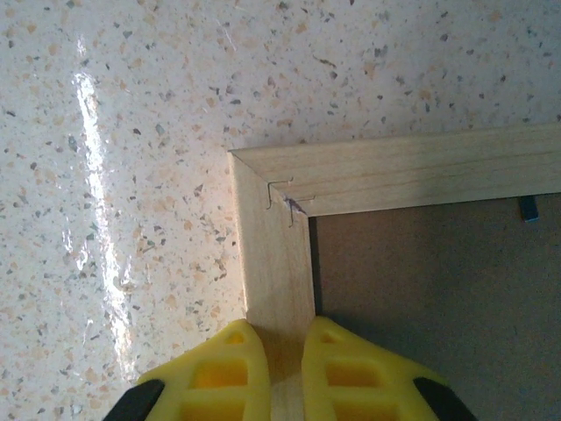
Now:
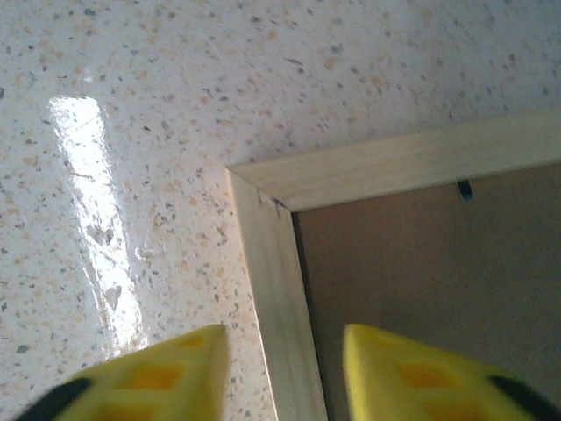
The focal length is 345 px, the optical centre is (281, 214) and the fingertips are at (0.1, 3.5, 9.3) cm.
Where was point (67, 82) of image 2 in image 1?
[38, 64]
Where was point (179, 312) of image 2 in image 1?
[162, 355]
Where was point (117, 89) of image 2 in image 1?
[102, 78]
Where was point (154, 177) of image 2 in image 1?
[142, 192]
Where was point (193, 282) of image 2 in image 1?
[181, 322]
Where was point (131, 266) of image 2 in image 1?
[107, 297]
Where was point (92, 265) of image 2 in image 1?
[58, 293]
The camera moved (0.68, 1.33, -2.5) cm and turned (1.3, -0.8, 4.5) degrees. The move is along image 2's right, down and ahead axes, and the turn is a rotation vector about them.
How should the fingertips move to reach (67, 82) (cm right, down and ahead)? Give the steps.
Same point in image 1: (38, 64)
Lens distortion: small
With the camera's turn undone = (38, 64) rotated by (-1.3, 0.8, -4.5) degrees = (37, 94)
Disparity in x = 37 − 67 = -30 px
Pixels from centre = 37 − 281 = -244 px
Depth = (focal length × move right − pixels from centre × move ahead) / disparity = (345 × 0.68 − (-244) × (-2.5)) / (-30) = (234.6 − 610) / (-30) = -375.4 / (-30) = 12.5 cm
Right of the camera ≈ -7.9 cm
Down from the camera ≈ -4.9 cm
From the fingertips = (right, down, depth) − fingertips = (-7.9, -4.9, 12.5) − (0.1, 3.5, 9.3) = (-8.0, -8.4, 3.2) cm
Between the fingers? no
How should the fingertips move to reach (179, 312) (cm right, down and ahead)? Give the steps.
Same point in image 1: (162, 355)
Lens distortion: small
With the camera's turn undone = (162, 355) rotated by (-1.3, 0.8, -4.5) degrees = (178, 372)
Disparity in y = 372 − 312 = 60 px
Pixels from centre = 372 − 214 = 158 px
Depth = (focal length × move down − pixels from centre × move ahead) / disparity = (345 × 1.33 − 158 × (-2.5)) / 60 = (458.85 − (-395)) / 60 = 853.85 / 60 = 14.2 cm
Right of the camera = (x − centre x) × depth / focal length = (179 − 281) × 14.2 / 345 = -4.2 cm
Down from the camera = (y − centre y) × depth / focal length = (312 − 214) × 14.2 / 345 = 4.0 cm
From the fingertips = (right, down, depth) − fingertips = (-4.2, 4.0, 14.2) − (0.1, 3.5, 9.3) = (-4.3, 0.5, 4.9) cm
Between the fingers? no
